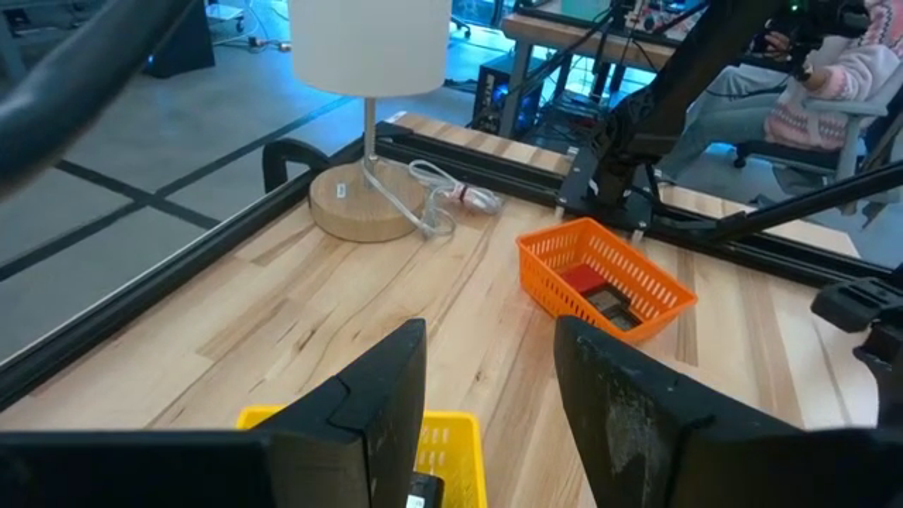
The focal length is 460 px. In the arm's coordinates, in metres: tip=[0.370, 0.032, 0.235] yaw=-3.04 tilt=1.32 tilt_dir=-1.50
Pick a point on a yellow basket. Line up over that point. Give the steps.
Yellow basket: at (449, 449)
Where the gripper would land: below the picture
Error right in the picture: about 0.009 m
Error up in the picture: about 0.100 m
Picture right, in the arm's axes = (cos(yaw), sin(yaw)) = (cos(-3.04), sin(-3.04)) = (-0.995, -0.101)
Picture up, in the arm's axes = (-sin(yaw), cos(yaw)) = (0.101, -0.995)
Move = error right * picture right + error up * picture up = 0.009 * (-0.995, -0.101) + 0.100 * (0.101, -0.995) = (0.001, -0.100) m
Target = tip + move = (0.370, 0.032) + (0.001, -0.100) = (0.371, -0.068) m
Length of the move = sqrt(0.001^2 + (-0.100)^2) = 0.100 m
Lined up before the move (within 0.02 m)? 0.100 >= 0.02, so no
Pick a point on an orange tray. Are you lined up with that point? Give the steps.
Orange tray: at (572, 244)
Where the gripper would land: below the picture
Error right in the picture: about 0.149 m
Error up in the picture: about 0.368 m
Picture right, in the arm's axes = (cos(yaw), sin(yaw)) = (cos(-3.04), sin(-3.04)) = (-0.995, -0.101)
Picture up, in the arm's axes = (-sin(yaw), cos(yaw)) = (0.101, -0.995)
Move = error right * picture right + error up * picture up = 0.149 * (-0.995, -0.101) + 0.368 * (0.101, -0.995) = (-0.111, -0.381) m
Target = tip + move = (0.370, 0.032) + (-0.111, -0.381) = (0.259, -0.349) m
Length of the move = sqrt((-0.111)^2 + (-0.381)^2) = 0.397 m
Lined up (within 0.02 m)? 0.397 >= 0.02, so no
